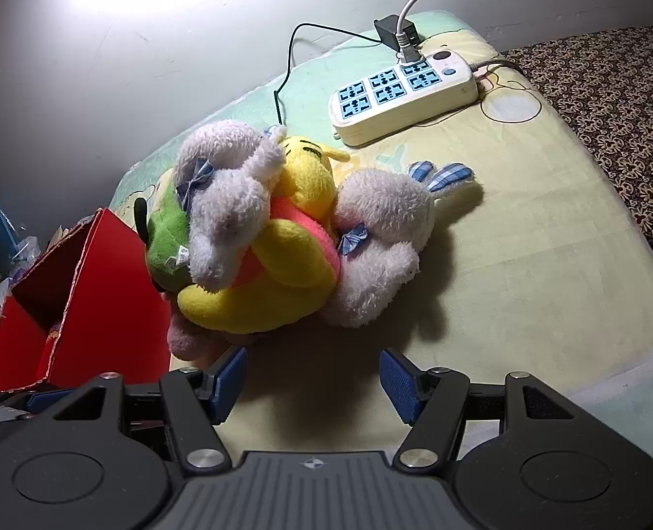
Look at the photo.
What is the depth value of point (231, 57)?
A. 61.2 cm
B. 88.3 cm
A
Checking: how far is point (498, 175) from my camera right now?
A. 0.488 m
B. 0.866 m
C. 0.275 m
C
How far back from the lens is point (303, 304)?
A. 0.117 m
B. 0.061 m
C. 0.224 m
C
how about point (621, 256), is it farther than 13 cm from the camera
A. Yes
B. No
A
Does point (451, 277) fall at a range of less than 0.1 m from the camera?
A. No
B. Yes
A
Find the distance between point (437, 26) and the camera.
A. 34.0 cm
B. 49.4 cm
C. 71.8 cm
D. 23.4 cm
B
